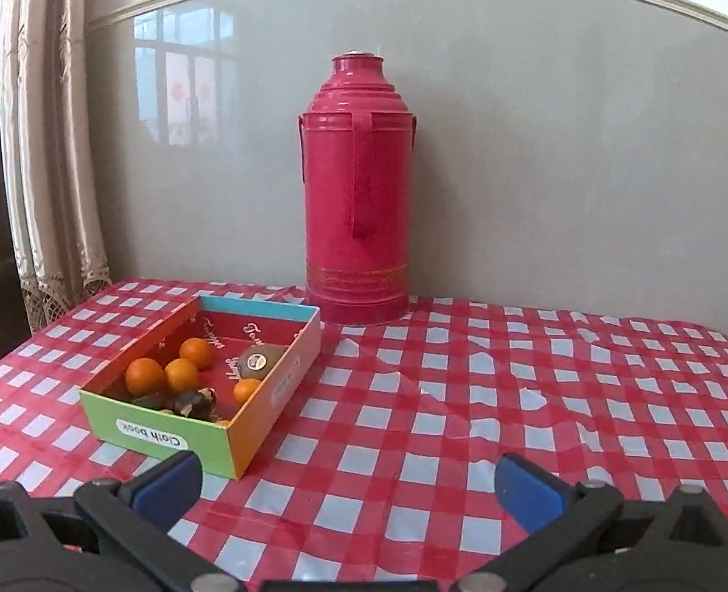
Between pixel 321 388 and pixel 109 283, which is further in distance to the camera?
pixel 109 283

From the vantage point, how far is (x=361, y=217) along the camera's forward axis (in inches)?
21.69

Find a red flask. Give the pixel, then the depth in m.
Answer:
(357, 198), 0.536 m

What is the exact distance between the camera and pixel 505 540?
0.29 metres

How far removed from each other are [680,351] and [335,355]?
1.671 feet

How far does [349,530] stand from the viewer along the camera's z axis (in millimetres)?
296

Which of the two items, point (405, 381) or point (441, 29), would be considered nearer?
point (405, 381)

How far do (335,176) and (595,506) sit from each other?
1.695 feet

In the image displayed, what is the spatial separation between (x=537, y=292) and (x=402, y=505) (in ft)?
1.58

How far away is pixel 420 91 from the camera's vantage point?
634 mm

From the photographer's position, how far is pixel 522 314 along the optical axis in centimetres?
65.7

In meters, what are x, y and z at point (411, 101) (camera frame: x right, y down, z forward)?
(0.073, -0.296, 0.642)

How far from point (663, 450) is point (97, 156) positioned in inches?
40.80

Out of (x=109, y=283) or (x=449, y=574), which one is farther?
(x=109, y=283)

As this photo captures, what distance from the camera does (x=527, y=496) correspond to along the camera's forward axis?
10.5 cm

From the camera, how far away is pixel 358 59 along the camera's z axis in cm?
52.6

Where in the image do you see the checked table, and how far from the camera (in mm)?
[484, 424], 415 mm

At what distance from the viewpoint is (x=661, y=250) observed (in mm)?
623

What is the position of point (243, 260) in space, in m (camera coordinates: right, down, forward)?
(-0.215, -0.065, 0.791)
